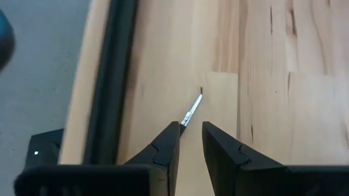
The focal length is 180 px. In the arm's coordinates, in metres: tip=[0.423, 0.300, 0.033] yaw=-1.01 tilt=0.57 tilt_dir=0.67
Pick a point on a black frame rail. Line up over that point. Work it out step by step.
Black frame rail: at (112, 82)
Spot straight below the gripper: (191, 132)
Error right in the picture ≈ -0.061 m
Error up in the picture ≈ 0.038 m
Picture right, in the arm's axes = (cos(yaw), sin(yaw)) = (cos(-1.01), sin(-1.01)) = (0.532, -0.847)
Picture up, in the arm's axes = (-sin(yaw), cos(yaw)) = (0.847, 0.532)
Move = error right × picture right + error up × picture up = -0.061 × (0.532, -0.847) + 0.038 × (0.847, 0.532) = (0.000, 0.072) m
Target = tip + move = (0.423, 0.300) + (0.000, 0.072) = (0.423, 0.372) m
Distance to move = √(0.000² + 0.072²) = 0.072 m
Lined up to begin with (within 0.02 m)? 0.072 ≥ 0.02, so no
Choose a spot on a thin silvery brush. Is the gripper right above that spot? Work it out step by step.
Thin silvery brush: at (191, 111)
Spot straight below the gripper: (191, 132)
Error right in the picture ≈ 0.001 m
Error up in the picture ≈ 0.017 m
Picture right, in the arm's axes = (cos(yaw), sin(yaw)) = (cos(-1.01), sin(-1.01)) = (0.532, -0.847)
Picture up, in the arm's axes = (-sin(yaw), cos(yaw)) = (0.847, 0.532)
Move = error right × picture right + error up × picture up = 0.001 × (0.532, -0.847) + 0.017 × (0.847, 0.532) = (0.015, 0.008) m
Target = tip + move = (0.423, 0.300) + (0.015, 0.008) = (0.438, 0.308) m
Distance to move = √(0.015² + 0.008²) = 0.017 m
Lined up (within 0.02 m)? 0.017 < 0.02, so yes
